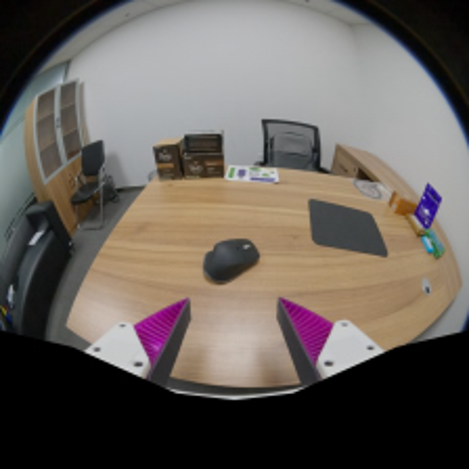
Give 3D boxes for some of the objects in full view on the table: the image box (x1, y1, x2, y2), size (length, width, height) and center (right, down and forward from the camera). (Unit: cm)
1. black computer mouse: [203, 239, 260, 283]; [11.2, 6.2, 4.6]; [-0.5, 4.9, 35.2] cm

